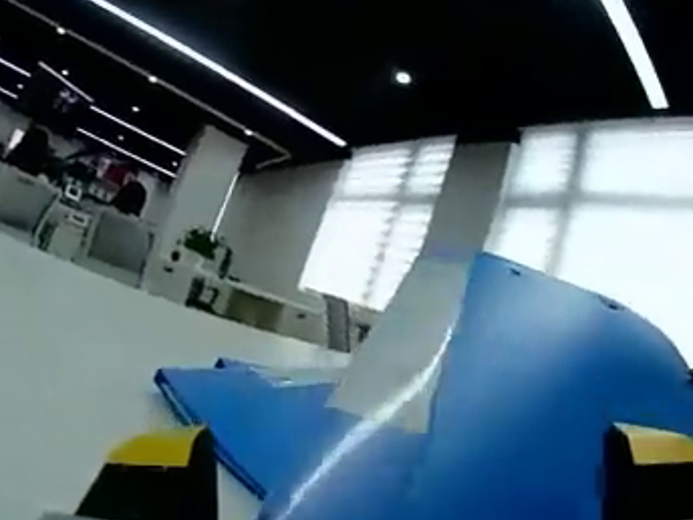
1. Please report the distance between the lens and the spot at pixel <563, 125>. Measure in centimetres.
291.2 cm
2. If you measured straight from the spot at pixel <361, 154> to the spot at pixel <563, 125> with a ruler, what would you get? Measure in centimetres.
262.4 cm
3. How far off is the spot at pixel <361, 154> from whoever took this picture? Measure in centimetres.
504.3 cm
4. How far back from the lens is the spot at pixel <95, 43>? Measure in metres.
4.101 m
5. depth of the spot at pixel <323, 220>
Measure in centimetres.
512.9 cm
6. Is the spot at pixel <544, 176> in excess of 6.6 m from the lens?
no
